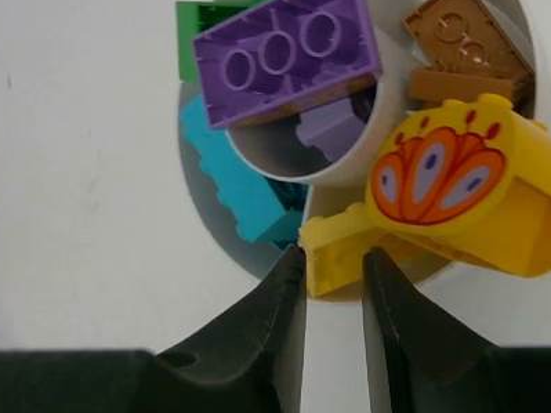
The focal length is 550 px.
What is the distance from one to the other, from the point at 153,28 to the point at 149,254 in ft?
0.505

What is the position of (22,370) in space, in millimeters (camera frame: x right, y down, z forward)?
(-15, 10, 36)

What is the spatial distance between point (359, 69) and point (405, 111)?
3.3 centimetres

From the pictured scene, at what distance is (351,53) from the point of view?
0.487 feet

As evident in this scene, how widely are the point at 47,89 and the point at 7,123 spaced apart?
0.053 meters

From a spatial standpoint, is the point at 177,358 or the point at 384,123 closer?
the point at 177,358

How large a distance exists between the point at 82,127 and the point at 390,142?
306 mm

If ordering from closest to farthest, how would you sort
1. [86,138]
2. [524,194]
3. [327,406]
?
[524,194]
[327,406]
[86,138]

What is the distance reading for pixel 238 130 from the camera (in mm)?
185

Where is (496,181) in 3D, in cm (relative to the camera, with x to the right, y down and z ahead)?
(5.0, -0.6, 11.9)

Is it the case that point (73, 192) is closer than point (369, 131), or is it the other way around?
point (369, 131)

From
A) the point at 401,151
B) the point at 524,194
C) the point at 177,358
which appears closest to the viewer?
the point at 177,358

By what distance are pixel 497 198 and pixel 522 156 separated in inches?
0.47

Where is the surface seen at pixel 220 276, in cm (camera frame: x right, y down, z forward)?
(-3.2, 4.2, 33.9)

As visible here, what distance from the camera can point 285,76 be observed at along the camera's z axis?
16.1 centimetres

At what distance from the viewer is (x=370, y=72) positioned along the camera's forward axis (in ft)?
0.475

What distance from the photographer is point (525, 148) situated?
121 millimetres

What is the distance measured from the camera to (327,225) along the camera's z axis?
0.183 meters

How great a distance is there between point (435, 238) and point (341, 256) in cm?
5.2

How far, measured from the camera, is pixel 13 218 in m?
0.451

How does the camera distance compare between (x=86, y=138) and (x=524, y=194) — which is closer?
(x=524, y=194)

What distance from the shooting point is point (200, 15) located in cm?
19.5

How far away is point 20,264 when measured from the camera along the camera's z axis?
1.458ft
